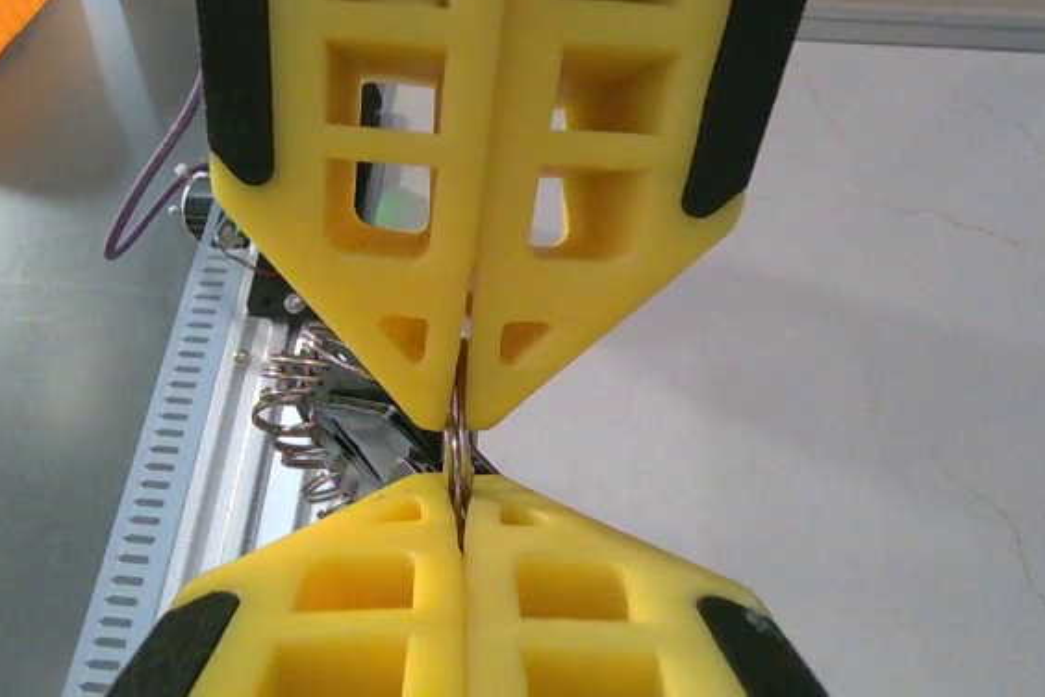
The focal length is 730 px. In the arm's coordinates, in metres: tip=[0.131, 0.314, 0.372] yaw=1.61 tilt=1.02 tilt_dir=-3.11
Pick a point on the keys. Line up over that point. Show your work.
Keys: pixel (456, 453)
Where the gripper would land: (466, 512)
Gap right in the image ≈ -0.002 m
Gap up in the image ≈ 0.003 m
Image right, in the arm's axes = (cos(yaw), sin(yaw)) = (cos(1.61), sin(1.61)) = (-0.039, 0.999)
Image up, in the arm's axes = (-sin(yaw), cos(yaw)) = (-0.999, -0.039)
Move = gap right * image right + gap up * image up = -0.002 * (-0.039, 0.999) + 0.003 * (-0.999, -0.039) = (-0.003, -0.002) m
New position = tip + move = (0.131, 0.314) + (-0.003, -0.002) = (0.128, 0.312) m
Distance to move = sqrt((-0.003)^2 + (-0.002)^2) = 0.004 m
Lined up before moving (within 0.02 m)? 0.004 < 0.02, so yes
